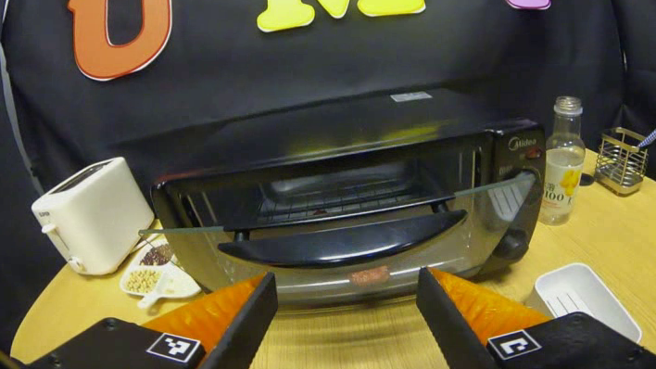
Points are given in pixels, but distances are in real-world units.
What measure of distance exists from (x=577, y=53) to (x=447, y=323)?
805mm

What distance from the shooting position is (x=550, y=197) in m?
0.290

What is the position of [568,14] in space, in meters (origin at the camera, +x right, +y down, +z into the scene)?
(0.595, -0.461, 0.427)

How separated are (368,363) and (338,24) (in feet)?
1.811

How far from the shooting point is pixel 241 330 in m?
0.098

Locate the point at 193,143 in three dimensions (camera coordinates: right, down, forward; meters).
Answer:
(-0.254, -0.081, 0.510)

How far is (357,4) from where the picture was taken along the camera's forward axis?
436mm

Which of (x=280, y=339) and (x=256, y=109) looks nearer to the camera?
(x=280, y=339)

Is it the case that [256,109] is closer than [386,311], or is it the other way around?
[386,311]

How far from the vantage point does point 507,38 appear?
18.36 inches

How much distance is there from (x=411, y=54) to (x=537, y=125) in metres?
0.374

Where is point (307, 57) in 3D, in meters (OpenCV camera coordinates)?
(-0.040, -0.250, 0.470)

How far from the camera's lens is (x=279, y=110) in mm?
500

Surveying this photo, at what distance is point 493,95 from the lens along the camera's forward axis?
519mm

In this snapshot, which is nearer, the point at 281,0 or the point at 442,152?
the point at 442,152

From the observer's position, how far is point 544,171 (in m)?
0.192

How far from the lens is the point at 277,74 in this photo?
0.478 metres

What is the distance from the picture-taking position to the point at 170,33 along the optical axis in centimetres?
42.7

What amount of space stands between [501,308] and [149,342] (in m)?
0.127

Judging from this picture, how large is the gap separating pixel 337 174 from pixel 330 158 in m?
0.014

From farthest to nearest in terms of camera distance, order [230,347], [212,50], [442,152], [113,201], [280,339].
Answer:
[212,50]
[113,201]
[280,339]
[442,152]
[230,347]

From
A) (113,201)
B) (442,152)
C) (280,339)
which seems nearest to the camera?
(442,152)

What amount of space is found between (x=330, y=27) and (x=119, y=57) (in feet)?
1.399
